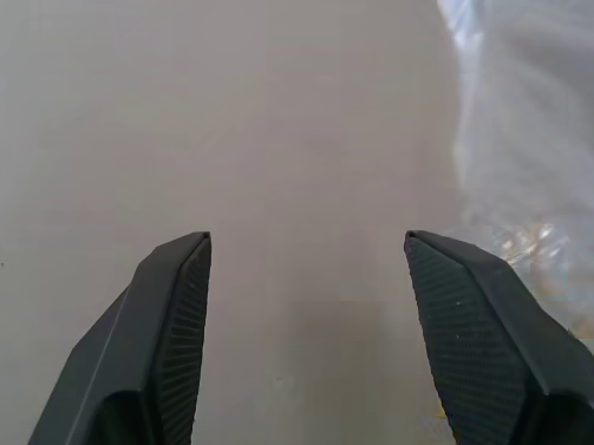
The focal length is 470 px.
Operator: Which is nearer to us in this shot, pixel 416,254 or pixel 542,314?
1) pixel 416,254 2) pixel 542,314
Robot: 2
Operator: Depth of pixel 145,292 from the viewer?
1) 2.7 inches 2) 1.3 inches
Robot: 1
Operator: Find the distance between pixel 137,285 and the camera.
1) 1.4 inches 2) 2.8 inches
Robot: 2
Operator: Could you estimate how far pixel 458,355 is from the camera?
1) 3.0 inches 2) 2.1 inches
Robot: 1
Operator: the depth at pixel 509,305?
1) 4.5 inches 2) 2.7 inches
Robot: 2
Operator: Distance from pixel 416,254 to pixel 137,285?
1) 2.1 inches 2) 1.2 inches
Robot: 1
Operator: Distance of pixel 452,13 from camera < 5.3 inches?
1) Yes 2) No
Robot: 2
